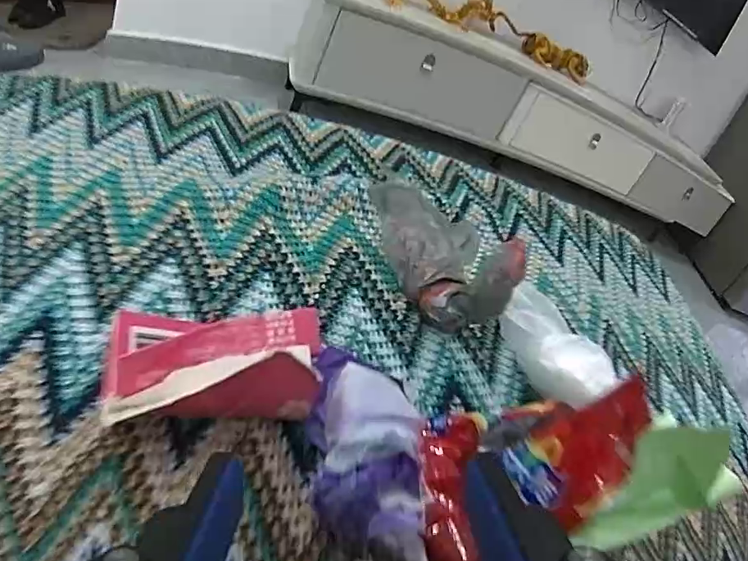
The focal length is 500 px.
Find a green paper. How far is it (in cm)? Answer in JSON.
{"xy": [678, 472], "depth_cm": 14.1}
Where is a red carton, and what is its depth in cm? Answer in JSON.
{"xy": [232, 368], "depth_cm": 14.4}
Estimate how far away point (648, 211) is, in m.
1.707
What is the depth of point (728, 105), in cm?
161.2
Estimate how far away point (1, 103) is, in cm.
23.9
